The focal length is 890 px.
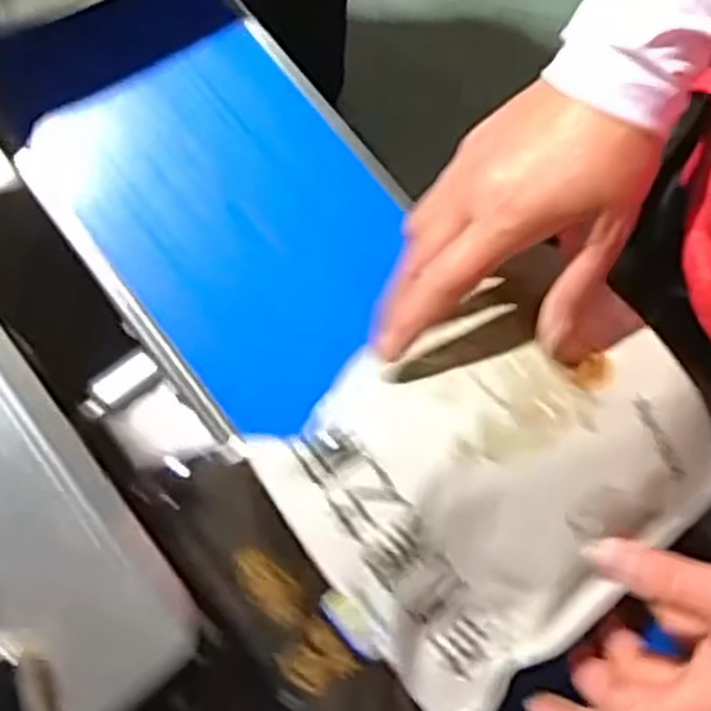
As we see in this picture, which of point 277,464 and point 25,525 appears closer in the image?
point 25,525

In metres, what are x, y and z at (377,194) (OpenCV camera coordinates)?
(0.012, -0.086, 0.471)

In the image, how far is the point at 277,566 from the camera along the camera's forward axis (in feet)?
1.263

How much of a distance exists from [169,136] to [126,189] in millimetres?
36

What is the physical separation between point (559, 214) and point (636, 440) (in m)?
0.108

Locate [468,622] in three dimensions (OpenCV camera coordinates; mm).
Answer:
(48, 110, 391)

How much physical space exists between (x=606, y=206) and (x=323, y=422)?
14.8 cm

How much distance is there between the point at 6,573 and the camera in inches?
12.38

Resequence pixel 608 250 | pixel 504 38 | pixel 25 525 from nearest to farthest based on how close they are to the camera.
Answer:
pixel 25 525, pixel 608 250, pixel 504 38

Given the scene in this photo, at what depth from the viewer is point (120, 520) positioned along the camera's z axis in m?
0.334

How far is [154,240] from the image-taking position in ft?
1.527

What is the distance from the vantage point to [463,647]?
0.387 m

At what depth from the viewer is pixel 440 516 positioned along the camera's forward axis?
375 mm

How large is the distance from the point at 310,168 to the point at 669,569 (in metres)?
0.264

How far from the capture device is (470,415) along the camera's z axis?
0.382 metres

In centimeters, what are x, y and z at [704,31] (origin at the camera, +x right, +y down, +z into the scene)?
(13.5, -12.5, 32.5)

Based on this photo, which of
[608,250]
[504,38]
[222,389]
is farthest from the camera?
[504,38]

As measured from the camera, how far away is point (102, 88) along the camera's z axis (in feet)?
1.571

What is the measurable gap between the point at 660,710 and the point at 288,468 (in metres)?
0.170

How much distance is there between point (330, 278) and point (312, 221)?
0.033 metres

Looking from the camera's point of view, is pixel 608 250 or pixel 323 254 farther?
pixel 323 254

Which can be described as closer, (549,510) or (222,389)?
(549,510)

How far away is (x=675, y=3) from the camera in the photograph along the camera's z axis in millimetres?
325
